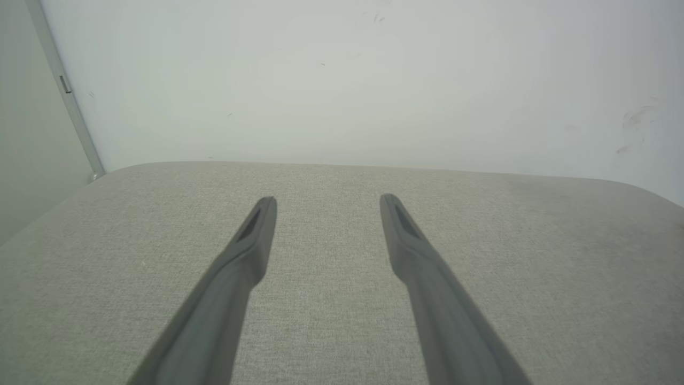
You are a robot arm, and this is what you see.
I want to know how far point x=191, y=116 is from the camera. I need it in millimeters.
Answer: 601
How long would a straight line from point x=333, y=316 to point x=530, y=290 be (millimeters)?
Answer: 199
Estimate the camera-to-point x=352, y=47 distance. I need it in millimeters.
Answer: 543
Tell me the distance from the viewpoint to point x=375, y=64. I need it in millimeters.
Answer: 561
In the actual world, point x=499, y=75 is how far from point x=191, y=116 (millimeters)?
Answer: 711
